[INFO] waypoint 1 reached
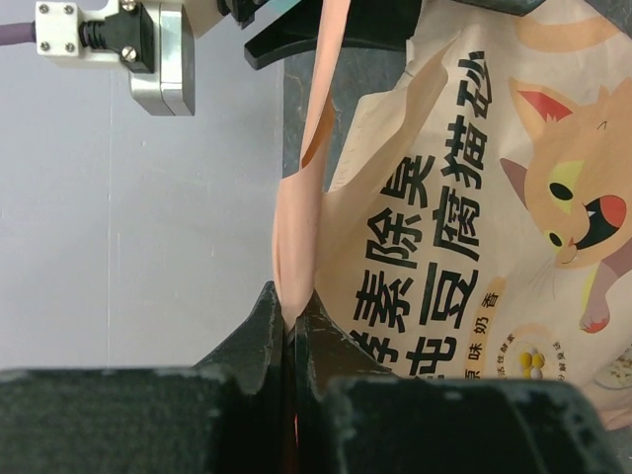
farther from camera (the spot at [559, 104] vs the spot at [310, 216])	the spot at [559, 104]
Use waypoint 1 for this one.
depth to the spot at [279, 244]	5 inches
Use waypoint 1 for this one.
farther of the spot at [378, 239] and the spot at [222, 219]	the spot at [222, 219]
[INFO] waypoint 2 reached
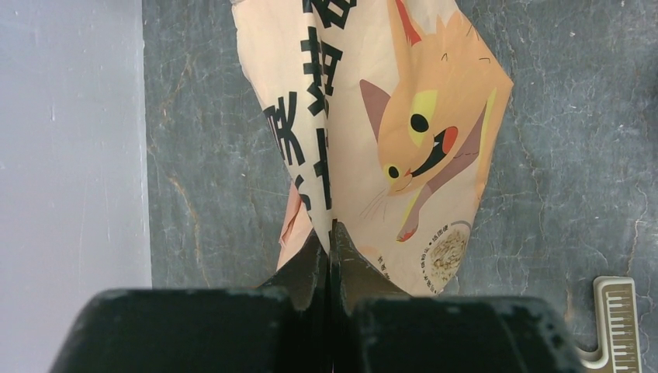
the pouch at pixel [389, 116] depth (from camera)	6 inches
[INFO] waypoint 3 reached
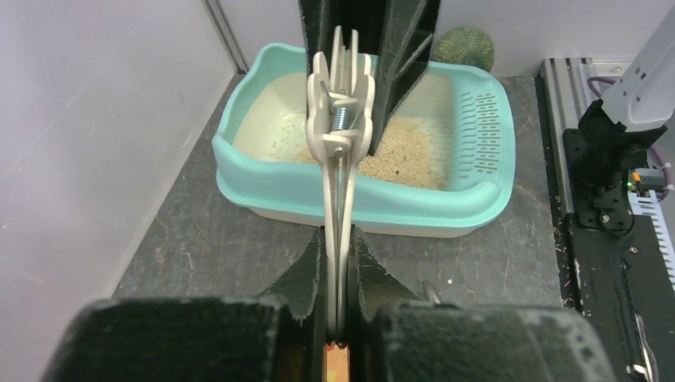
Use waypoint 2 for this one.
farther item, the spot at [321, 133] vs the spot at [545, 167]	the spot at [545, 167]
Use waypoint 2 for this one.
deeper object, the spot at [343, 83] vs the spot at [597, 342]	the spot at [597, 342]
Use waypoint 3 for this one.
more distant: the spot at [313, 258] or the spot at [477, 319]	the spot at [313, 258]
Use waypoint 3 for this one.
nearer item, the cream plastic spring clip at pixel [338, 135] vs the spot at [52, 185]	the cream plastic spring clip at pixel [338, 135]
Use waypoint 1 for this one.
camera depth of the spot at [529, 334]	8 inches
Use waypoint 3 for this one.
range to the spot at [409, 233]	21 inches
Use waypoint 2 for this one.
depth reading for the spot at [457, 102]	6 inches
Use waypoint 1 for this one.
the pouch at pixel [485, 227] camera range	7 inches
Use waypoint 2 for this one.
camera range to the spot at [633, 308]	8 inches
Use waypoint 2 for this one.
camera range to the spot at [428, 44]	6 inches
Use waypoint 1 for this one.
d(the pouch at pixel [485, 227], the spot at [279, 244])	4 inches
